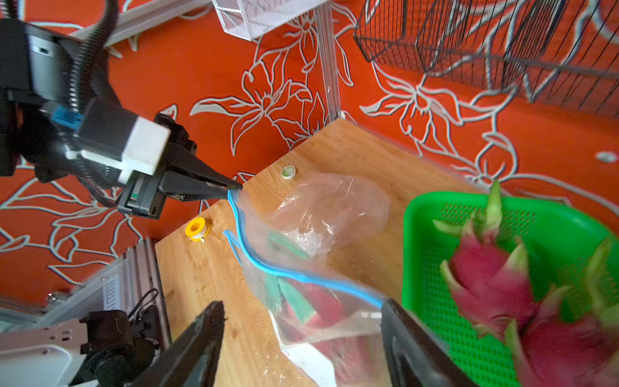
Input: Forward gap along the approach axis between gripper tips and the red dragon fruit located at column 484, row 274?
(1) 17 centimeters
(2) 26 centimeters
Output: 1
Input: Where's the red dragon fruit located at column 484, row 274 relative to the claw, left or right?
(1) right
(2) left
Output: 1
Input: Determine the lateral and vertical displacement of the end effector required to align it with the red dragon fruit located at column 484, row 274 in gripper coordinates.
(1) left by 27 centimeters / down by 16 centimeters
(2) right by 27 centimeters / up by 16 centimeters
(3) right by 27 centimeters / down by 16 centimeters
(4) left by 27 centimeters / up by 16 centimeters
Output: 3
